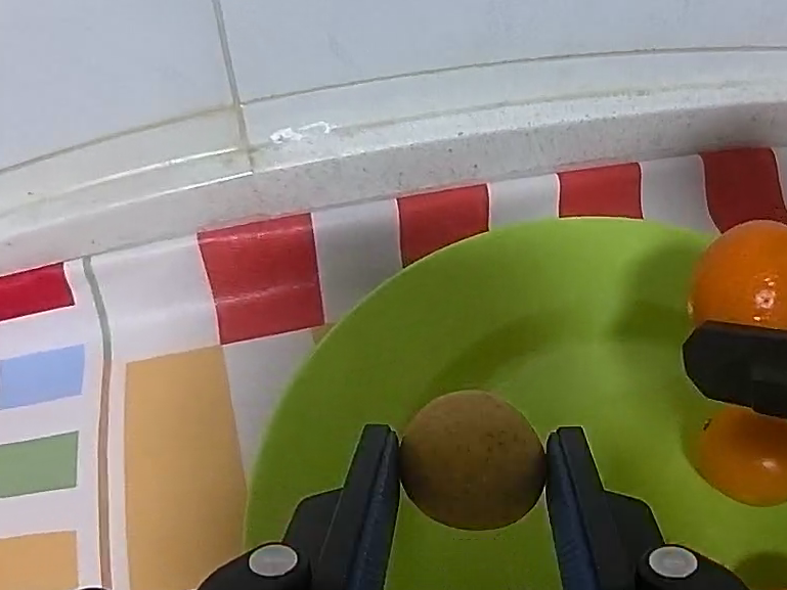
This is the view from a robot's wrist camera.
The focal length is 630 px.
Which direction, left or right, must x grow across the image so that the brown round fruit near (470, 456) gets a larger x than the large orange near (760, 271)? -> left
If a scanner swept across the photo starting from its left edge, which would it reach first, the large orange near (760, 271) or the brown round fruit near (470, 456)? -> the brown round fruit
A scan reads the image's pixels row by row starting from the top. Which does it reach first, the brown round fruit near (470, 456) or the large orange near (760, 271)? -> the large orange
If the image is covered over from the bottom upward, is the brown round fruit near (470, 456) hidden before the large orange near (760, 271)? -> yes
